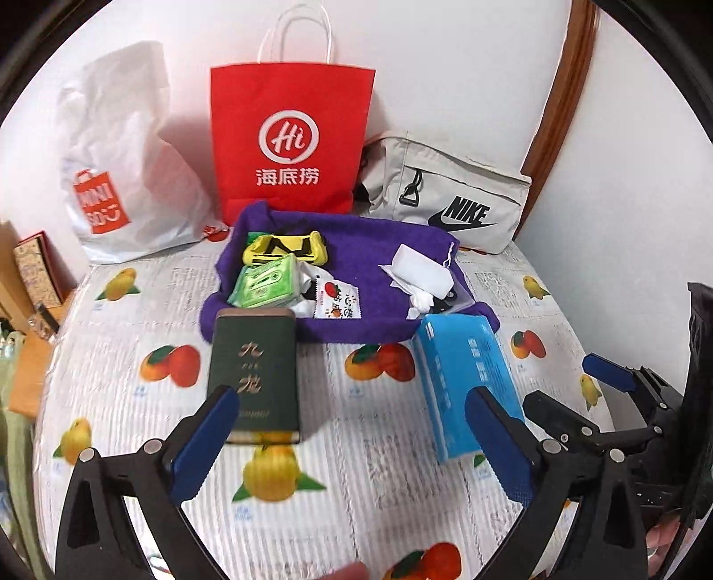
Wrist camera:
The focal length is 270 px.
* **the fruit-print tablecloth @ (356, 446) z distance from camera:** 24.7 centimetres
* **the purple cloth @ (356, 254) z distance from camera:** 41.7 centimetres
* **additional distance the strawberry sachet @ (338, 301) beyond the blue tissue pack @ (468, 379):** 8.5 centimetres
